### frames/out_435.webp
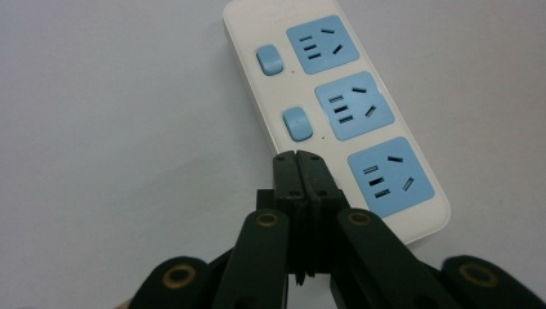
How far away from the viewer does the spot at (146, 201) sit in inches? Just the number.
6.4
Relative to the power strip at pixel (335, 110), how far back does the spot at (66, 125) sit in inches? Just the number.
1.1
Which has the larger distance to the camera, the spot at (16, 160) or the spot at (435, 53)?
spot at (435, 53)
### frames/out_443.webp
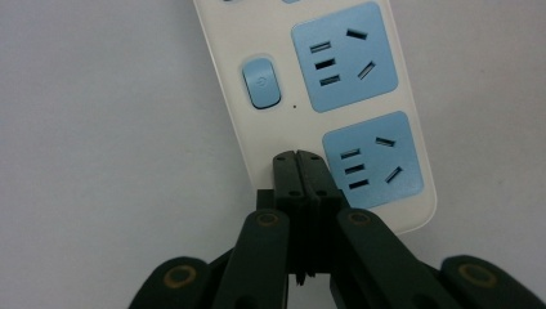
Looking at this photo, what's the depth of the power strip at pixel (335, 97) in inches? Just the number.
4.2
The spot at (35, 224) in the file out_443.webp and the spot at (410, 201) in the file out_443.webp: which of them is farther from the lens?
spot at (35, 224) in the file out_443.webp
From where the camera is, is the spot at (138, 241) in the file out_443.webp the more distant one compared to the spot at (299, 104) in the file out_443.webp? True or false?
True
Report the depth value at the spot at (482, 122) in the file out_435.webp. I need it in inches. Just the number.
7.1
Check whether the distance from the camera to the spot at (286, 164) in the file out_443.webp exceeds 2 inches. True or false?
True
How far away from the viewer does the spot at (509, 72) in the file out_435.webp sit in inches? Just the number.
7.6
